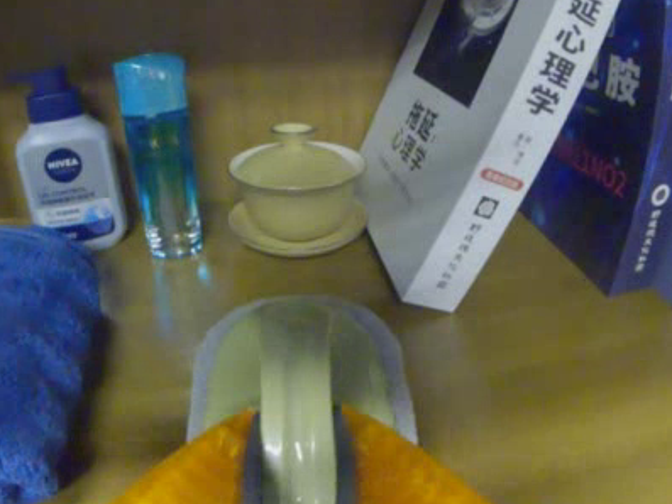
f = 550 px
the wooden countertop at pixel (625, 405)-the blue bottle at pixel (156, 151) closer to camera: wooden countertop
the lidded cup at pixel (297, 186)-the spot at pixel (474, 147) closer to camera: spot at pixel (474, 147)
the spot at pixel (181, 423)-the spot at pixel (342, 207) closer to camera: spot at pixel (181, 423)
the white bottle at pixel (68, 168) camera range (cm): 31.3
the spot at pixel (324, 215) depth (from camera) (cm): 32.4
